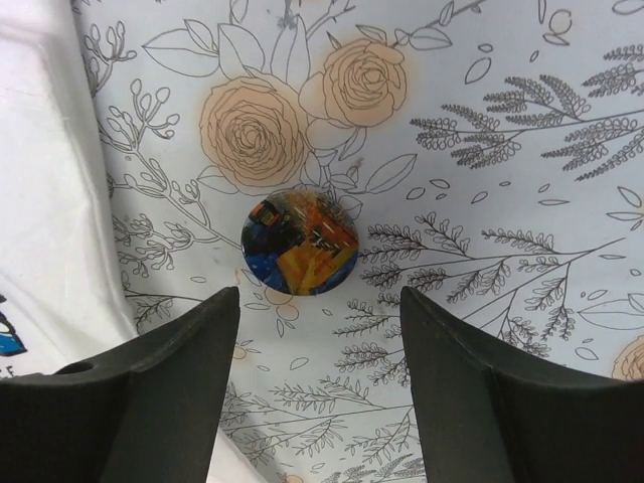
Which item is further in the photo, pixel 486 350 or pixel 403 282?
pixel 403 282

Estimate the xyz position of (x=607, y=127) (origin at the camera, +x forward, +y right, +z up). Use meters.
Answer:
(0.118, 0.086, 0.036)

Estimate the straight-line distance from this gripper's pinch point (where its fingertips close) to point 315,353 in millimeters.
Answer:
42

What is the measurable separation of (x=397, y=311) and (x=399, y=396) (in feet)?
0.161

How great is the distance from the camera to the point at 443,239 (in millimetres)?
143

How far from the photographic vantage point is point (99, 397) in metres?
0.058

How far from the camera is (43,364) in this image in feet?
0.685

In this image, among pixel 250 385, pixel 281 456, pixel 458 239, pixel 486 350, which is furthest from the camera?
pixel 281 456

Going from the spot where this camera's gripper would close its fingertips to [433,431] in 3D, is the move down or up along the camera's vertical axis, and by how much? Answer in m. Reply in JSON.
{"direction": "down", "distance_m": 0.031}

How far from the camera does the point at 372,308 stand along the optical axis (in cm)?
16.2

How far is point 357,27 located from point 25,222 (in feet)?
0.424

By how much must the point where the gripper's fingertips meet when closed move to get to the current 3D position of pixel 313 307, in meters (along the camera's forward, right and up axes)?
(0.017, -0.002, -0.007)

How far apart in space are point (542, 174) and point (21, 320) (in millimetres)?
240

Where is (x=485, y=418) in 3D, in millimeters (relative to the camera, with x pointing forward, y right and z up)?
(72, 30, -31)

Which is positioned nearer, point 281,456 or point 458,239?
point 458,239

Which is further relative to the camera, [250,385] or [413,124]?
[250,385]

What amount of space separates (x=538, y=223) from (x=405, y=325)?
5.8cm

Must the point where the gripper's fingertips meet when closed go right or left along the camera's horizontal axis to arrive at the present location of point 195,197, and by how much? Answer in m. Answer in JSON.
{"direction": "left", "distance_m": 0.047}

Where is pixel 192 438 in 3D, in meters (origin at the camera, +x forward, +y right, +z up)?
(0.097, -0.032, -0.048)

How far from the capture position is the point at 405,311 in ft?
0.468

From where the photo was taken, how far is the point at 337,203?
143 millimetres

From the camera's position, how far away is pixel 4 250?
0.141m

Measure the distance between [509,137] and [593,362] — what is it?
102 mm

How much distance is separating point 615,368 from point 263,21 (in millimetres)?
184

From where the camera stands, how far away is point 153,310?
18.1 centimetres

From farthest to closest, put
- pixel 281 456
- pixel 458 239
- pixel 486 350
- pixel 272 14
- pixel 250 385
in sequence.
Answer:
1. pixel 281 456
2. pixel 250 385
3. pixel 458 239
4. pixel 272 14
5. pixel 486 350

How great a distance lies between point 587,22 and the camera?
0.107 metres
